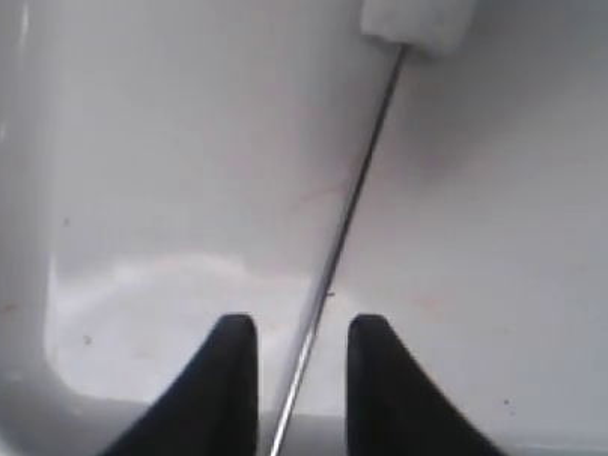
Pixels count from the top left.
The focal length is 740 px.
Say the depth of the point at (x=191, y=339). 16.6 centimetres
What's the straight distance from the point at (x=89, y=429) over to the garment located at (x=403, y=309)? can't see any garment
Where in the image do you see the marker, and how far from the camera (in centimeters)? no marker in view
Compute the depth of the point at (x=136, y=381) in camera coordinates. 16.9 centimetres
